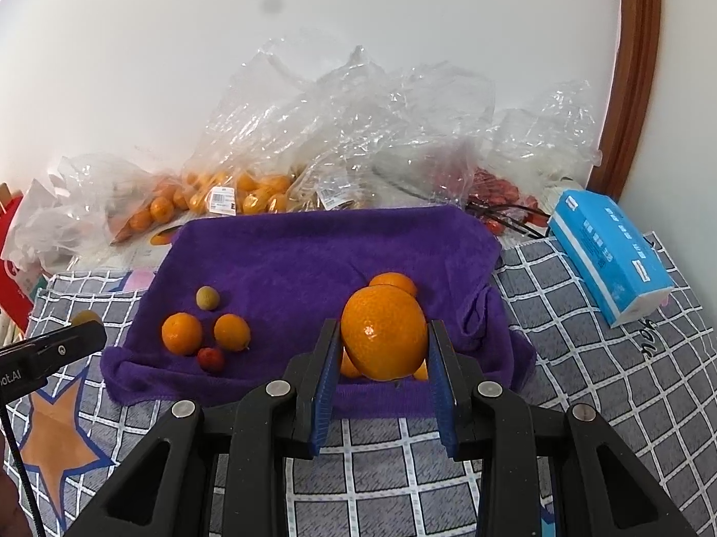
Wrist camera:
[request] the orange at (382,319) how wide
[reply] 2.9 cm.
[request] nearer the camera? the orange at (382,319) or the purple towel at (288,272)
[reply] The orange.
